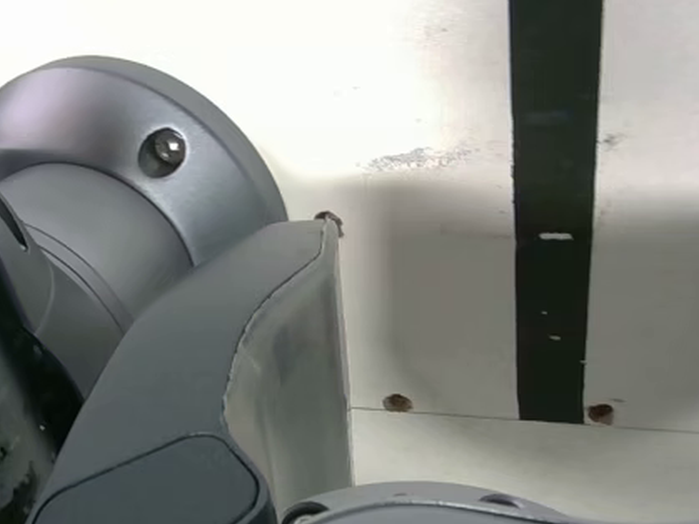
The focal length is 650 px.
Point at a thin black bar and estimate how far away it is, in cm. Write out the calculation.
Position in the image: (554, 89)
Edges: (513, 152), (596, 155)
Apparent size = √((596 − 513)² + (155 − 152)²) = 83 px
True size ≈ 2.0 cm
Distance from the camera = focal length × true size / apparent size = 650 × 2.0 / 83 = 15.7 cm
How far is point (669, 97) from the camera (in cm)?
14.7
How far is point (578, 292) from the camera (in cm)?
18.1
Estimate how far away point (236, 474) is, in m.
0.070
